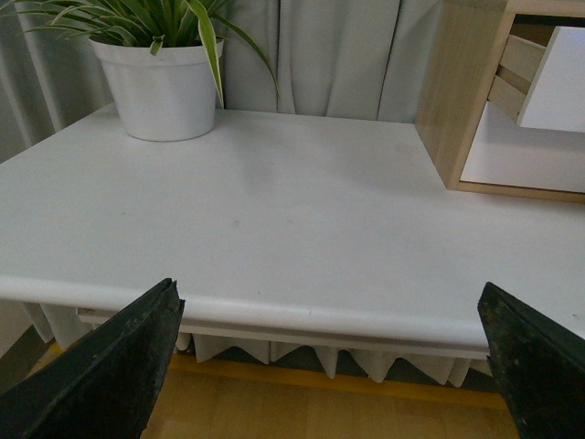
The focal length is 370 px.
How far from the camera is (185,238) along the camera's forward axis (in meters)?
0.36

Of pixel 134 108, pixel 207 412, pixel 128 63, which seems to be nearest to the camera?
pixel 128 63

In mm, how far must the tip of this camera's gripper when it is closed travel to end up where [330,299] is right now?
204

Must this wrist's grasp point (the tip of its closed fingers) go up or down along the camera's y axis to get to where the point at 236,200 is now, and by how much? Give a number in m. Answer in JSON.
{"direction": "up", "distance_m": 0.046}

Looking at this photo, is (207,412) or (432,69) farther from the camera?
(207,412)

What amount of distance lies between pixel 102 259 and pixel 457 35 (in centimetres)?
50.0

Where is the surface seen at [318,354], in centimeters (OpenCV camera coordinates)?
(7.2, 35.5, 99.9)

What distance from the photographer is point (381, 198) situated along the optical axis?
0.45 m

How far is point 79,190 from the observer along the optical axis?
1.409 feet

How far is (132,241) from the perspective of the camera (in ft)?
1.16

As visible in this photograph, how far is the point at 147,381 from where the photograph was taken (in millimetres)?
83

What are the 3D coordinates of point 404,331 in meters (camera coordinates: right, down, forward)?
(0.088, 0.084, 0.286)

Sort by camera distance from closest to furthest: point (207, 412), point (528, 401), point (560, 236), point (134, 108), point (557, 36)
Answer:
1. point (528, 401)
2. point (557, 36)
3. point (560, 236)
4. point (134, 108)
5. point (207, 412)

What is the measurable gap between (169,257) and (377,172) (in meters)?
0.30

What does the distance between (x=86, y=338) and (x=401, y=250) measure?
32.5 centimetres

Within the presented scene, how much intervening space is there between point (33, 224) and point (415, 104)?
605mm

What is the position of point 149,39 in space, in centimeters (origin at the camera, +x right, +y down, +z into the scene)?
(-18.0, -23.4, 45.7)

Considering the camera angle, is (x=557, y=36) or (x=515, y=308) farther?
(x=557, y=36)

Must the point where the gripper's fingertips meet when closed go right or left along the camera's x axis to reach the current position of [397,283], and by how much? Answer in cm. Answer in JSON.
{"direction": "right", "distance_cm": 8.2}

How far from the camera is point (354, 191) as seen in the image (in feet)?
1.50

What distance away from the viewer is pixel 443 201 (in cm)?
44.2

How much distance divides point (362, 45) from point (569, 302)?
47.9 cm

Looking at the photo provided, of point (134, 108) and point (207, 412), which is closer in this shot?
point (134, 108)

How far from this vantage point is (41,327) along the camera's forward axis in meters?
1.03

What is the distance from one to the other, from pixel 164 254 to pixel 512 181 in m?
0.42

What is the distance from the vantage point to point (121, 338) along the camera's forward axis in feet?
0.24

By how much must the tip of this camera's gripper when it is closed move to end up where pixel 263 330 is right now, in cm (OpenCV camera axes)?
(-3.4, 7.0, 20.4)
